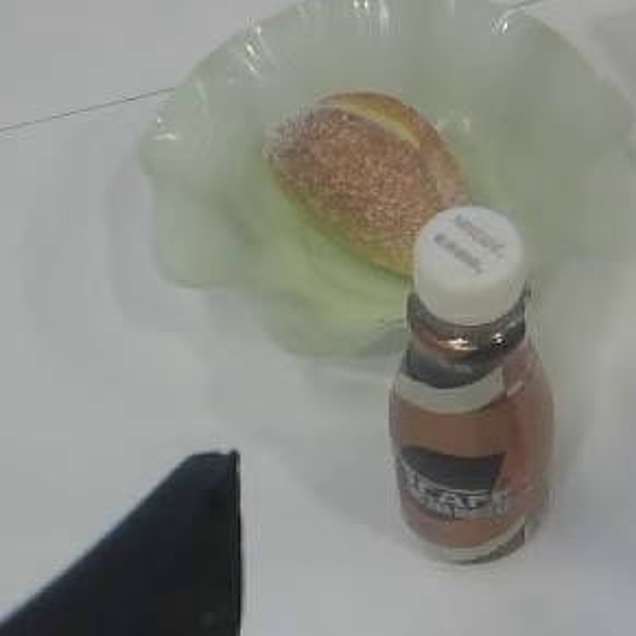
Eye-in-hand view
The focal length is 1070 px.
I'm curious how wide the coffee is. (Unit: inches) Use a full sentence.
The real width of the coffee is roughly 2.0 in.

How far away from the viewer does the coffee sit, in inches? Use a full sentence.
From the lens, the coffee is about 13.0 in away.

